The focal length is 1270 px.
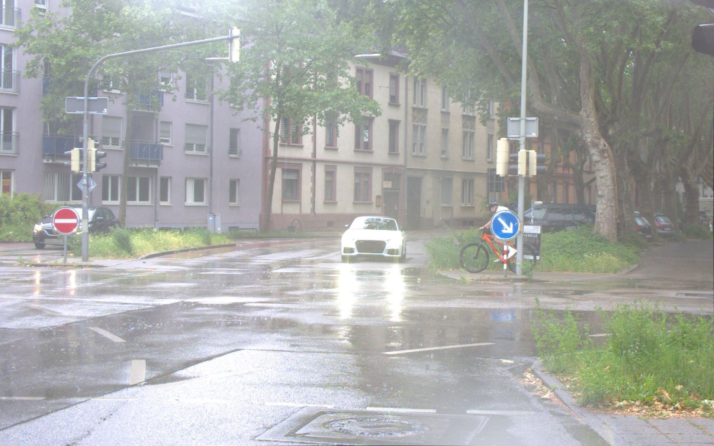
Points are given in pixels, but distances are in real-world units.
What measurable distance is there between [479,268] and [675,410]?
60.9ft

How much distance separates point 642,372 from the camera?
10.3m

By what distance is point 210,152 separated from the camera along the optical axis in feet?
223

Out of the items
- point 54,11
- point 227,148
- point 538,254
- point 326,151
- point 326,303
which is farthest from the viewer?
point 326,151

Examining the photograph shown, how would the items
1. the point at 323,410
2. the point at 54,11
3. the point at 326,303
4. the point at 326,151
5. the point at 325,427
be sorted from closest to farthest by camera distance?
the point at 325,427 → the point at 323,410 → the point at 326,303 → the point at 54,11 → the point at 326,151

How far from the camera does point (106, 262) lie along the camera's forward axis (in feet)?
98.4

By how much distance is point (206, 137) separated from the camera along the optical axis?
224 feet

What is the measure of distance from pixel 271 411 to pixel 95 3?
45.7 metres

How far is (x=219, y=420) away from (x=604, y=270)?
2410cm

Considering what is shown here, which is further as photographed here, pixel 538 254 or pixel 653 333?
pixel 538 254

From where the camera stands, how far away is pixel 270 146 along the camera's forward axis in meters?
72.7

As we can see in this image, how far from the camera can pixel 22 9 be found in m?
56.7

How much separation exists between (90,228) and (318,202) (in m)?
47.0

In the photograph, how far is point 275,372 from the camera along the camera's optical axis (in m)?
11.0

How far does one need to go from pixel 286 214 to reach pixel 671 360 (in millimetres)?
63690

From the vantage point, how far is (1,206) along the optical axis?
4863 cm

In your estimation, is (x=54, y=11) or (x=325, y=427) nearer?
(x=325, y=427)

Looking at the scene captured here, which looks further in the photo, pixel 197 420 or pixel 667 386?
pixel 667 386

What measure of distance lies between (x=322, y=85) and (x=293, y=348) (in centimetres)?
6494

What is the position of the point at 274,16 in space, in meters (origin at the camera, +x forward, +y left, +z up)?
(66.34, 4.16, 10.44)

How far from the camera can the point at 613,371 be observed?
32.4ft

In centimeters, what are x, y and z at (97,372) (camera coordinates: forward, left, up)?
(2988, 603, -360)

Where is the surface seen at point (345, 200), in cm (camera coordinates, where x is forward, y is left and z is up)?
(7959, 55, 110)
